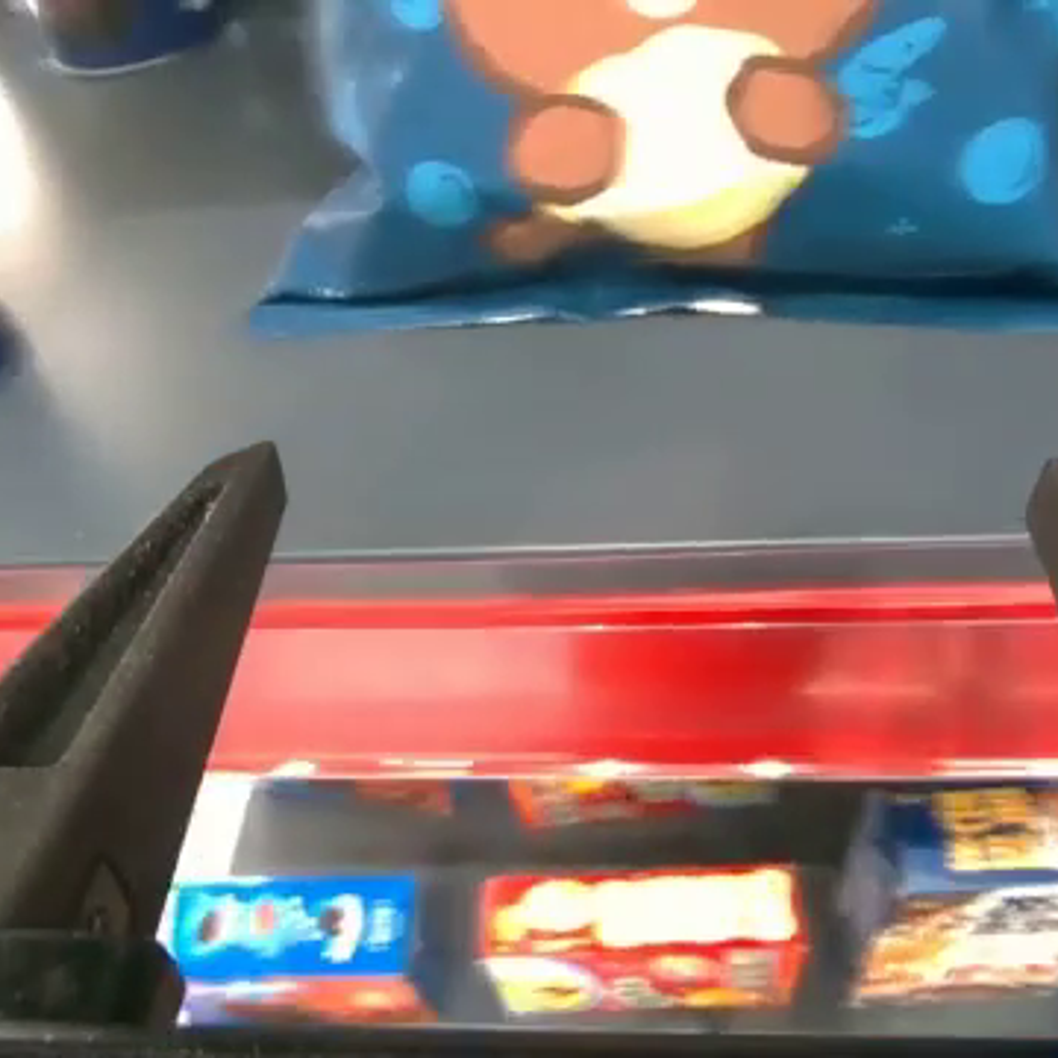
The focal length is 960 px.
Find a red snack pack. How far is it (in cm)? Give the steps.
Pixel: (609, 941)
Opposite edges: (480, 945), (803, 935)
Span in pixels = sqrt((803 - 480)^2 + (945 - 935)^2) = 323 px
Real span: about 15.8 cm
Distance from the camera = focal length * real span / span in pixels = 960 * 15.8 / 323 = 47.0 cm
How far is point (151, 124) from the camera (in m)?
0.312
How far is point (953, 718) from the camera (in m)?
0.192
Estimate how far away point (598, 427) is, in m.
0.210
